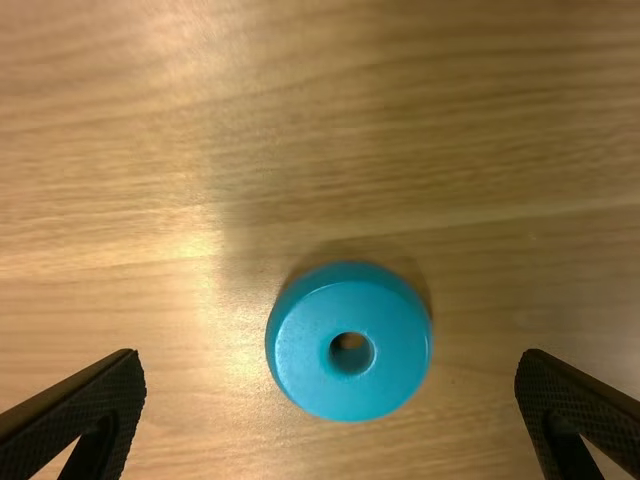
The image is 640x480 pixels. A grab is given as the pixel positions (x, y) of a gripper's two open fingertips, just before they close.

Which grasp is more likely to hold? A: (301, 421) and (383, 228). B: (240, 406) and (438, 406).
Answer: A

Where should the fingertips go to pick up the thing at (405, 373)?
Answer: [[241, 346], [451, 316]]

